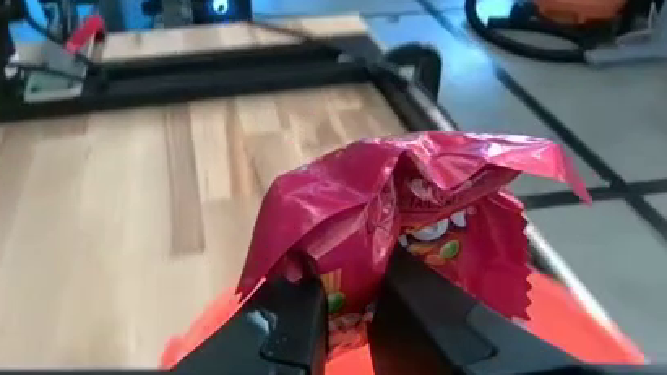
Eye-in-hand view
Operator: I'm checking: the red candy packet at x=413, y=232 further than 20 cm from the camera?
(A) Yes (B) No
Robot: B
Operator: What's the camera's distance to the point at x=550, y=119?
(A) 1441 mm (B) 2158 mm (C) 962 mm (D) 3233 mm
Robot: B
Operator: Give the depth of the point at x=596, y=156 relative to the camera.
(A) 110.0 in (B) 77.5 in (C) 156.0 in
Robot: B
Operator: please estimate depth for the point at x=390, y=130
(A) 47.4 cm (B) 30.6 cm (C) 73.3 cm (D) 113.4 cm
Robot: A
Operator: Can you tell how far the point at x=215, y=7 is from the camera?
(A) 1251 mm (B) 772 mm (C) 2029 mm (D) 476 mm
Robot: C
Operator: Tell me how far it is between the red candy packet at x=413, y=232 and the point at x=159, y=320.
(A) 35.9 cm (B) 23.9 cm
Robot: B
